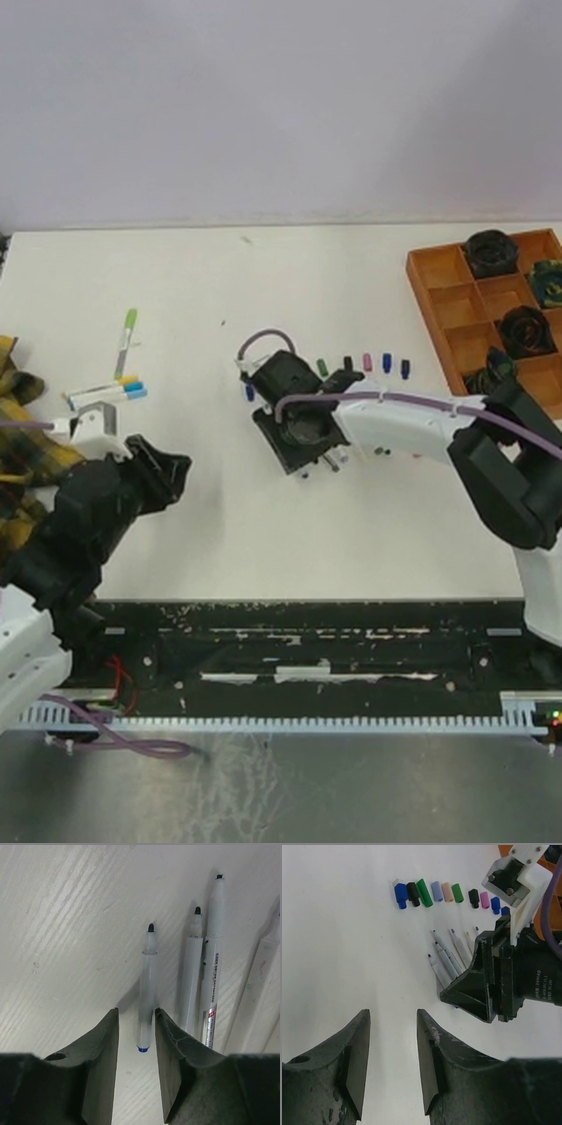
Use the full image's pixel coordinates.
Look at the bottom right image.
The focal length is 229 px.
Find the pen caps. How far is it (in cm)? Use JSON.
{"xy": [448, 891], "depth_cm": 36.7}
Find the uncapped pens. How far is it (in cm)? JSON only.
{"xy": [450, 955], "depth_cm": 33.4}
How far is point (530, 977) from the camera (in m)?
0.209
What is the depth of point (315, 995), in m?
0.230
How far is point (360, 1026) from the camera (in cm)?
10.9
